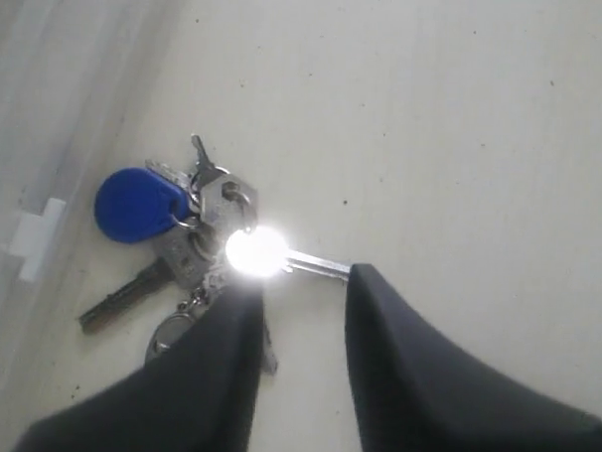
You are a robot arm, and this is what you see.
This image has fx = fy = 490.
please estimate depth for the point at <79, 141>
In camera coordinates, the point at <79, 141> has a depth of 0.217 metres.
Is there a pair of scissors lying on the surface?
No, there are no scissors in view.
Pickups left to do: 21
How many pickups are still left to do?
21 pickups
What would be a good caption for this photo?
A gripper reaches toward a bunch of keys on a pale surface.
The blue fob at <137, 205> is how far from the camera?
Seen from the camera, the blue fob at <137, 205> lies at a depth of 0.200 metres.
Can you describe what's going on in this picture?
A bunch of keys with a rounded blue tag lies on a pale, speckled surface, with a bright glare on part of it. Two dark gripper fingers reach in from the bottom edge, and a translucent, pale object runs along the left side.
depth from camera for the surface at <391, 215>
The camera's distance to the surface at <391, 215> comes out to 0.196 metres.
